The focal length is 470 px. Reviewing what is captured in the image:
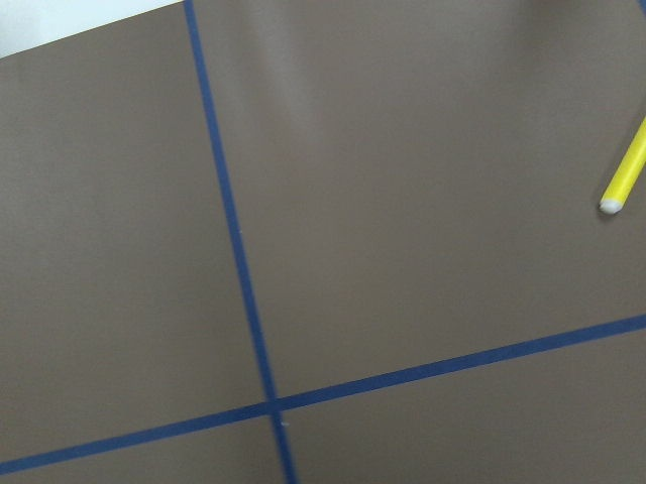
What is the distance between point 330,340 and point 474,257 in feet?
0.45

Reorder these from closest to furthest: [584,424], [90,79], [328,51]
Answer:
1. [584,424]
2. [328,51]
3. [90,79]

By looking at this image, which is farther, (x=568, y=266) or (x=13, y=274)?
(x=13, y=274)

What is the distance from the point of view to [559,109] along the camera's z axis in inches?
15.64

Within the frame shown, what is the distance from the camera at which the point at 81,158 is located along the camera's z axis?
46.5 cm

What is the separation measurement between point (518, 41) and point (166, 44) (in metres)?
0.34

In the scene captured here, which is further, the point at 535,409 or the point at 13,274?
the point at 13,274

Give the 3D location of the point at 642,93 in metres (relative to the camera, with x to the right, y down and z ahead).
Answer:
(0.267, -0.126, 0.389)

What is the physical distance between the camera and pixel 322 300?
402 mm

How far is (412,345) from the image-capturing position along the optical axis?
38.4 centimetres

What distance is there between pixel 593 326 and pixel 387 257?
16.8 cm

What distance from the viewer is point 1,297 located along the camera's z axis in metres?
0.46

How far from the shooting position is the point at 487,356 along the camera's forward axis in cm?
37.3

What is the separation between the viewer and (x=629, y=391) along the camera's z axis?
0.35 meters

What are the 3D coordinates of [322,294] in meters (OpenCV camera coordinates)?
(0.000, 0.044, 0.403)

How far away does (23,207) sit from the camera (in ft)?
1.53

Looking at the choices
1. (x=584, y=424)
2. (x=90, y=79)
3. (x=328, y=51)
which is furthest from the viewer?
(x=90, y=79)

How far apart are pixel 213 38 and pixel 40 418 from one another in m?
0.40

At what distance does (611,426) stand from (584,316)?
0.08 m

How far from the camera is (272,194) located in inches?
16.79

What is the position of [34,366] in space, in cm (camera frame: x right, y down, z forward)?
(-27.0, 11.5, 43.7)

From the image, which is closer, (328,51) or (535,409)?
(535,409)

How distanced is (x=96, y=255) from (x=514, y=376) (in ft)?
1.26
